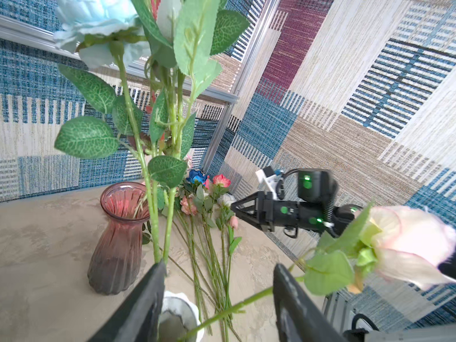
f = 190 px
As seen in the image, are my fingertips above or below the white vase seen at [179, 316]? Above
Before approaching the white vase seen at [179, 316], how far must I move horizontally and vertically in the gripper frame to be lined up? 4.6 centimeters left, 16.9 centimeters down
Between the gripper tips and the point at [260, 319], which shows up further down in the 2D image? The point at [260, 319]
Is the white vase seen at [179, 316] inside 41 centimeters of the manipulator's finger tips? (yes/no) Yes
